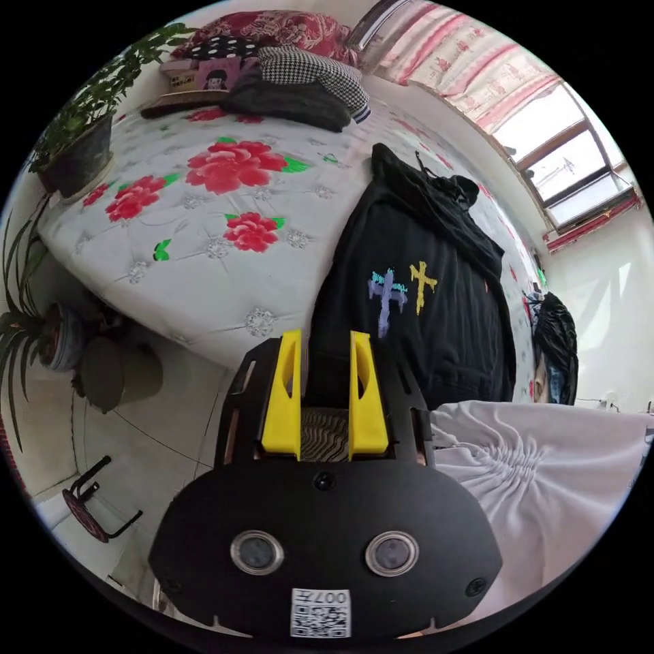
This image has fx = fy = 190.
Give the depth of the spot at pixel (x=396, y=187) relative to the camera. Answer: 37.4 cm.
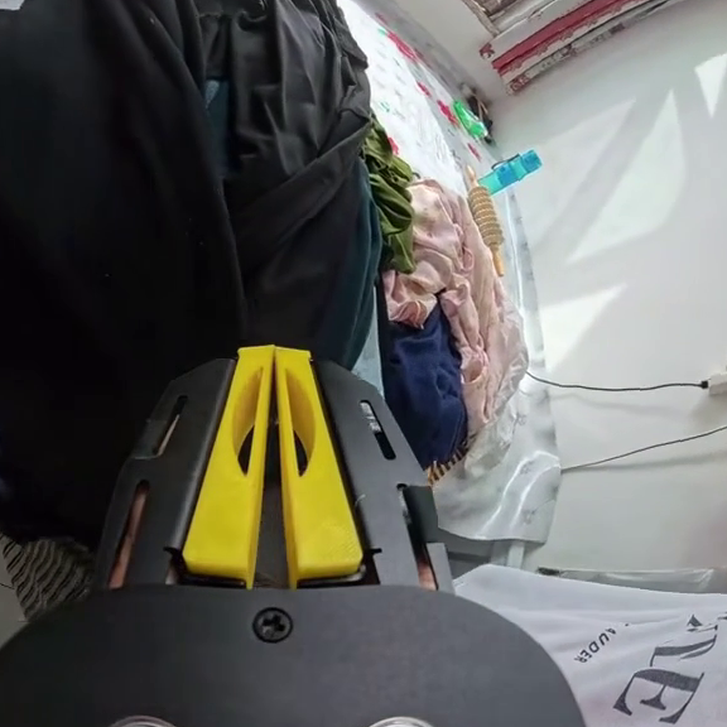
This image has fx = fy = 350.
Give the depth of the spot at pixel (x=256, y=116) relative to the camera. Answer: 20.4 cm.
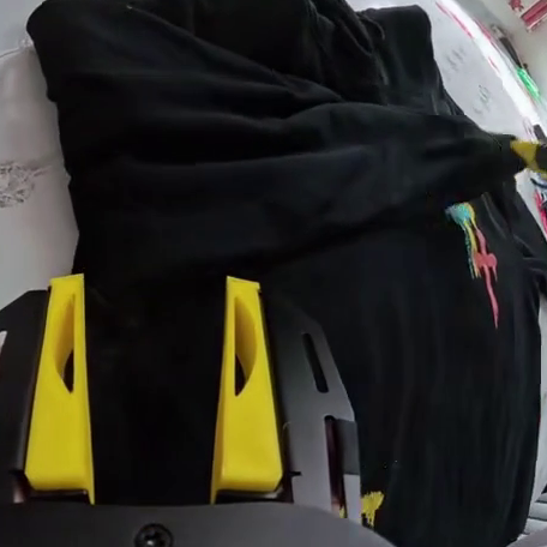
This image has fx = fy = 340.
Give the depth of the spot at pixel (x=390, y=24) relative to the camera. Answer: 36.6 cm.
